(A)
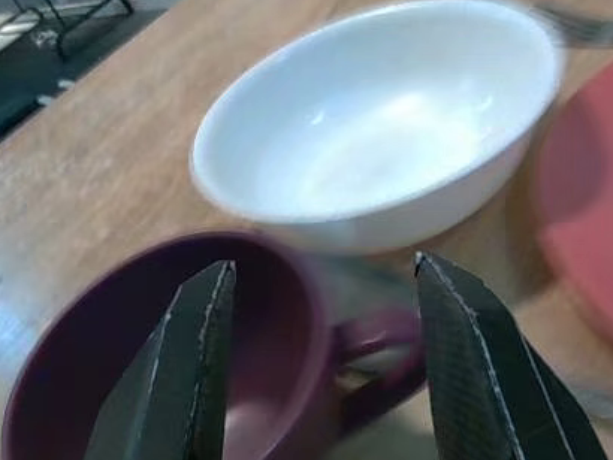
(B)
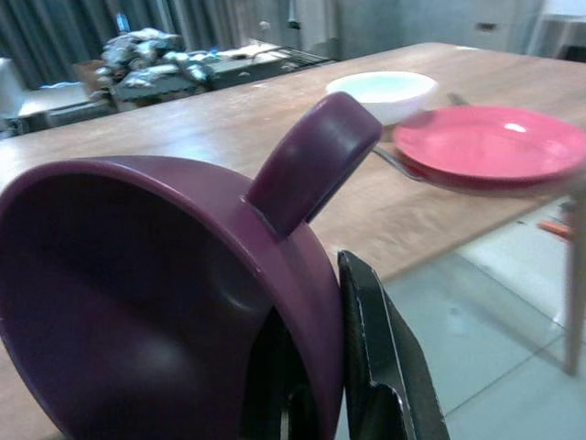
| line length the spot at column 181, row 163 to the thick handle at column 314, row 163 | 2.8 cm. |
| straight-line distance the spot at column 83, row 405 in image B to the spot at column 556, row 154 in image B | 48.5 cm. |
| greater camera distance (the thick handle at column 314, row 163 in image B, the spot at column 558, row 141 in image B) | The spot at column 558, row 141 in image B. |
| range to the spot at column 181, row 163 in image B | 7.6 cm. |
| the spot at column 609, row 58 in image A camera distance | 28.9 cm. |
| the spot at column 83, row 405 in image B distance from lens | 11.1 cm. |
